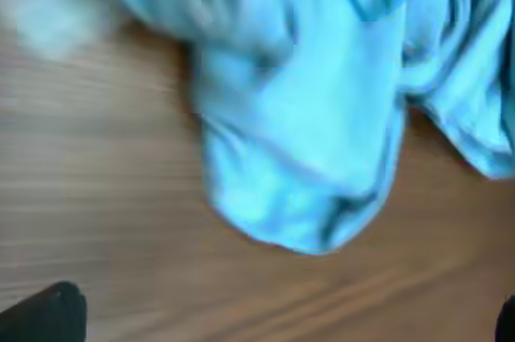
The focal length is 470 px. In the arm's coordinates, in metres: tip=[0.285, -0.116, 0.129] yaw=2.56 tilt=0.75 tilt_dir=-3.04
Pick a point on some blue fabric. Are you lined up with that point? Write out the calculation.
Blue fabric: at (361, 7)
Spot straight below the gripper: (109, 215)
Offset right in the image: about 0.118 m
Offset up in the image: about 0.104 m
Image right, in the arm's axes = (cos(yaw), sin(yaw)) = (cos(2.56), sin(2.56)) = (-0.836, 0.549)
Image up, in the arm's axes = (-sin(yaw), cos(yaw)) = (-0.549, -0.836)
Move = offset right * image right + offset up * image up = 0.118 * (-0.836, 0.549) + 0.104 * (-0.549, -0.836) = (-0.156, -0.022) m
Target = tip + move = (0.285, -0.116) + (-0.156, -0.022) = (0.129, -0.138) m
Length of the move = sqrt((-0.156)^2 + (-0.022)^2) = 0.158 m
Lined up (within 0.02 m)? 0.158 >= 0.02, so no
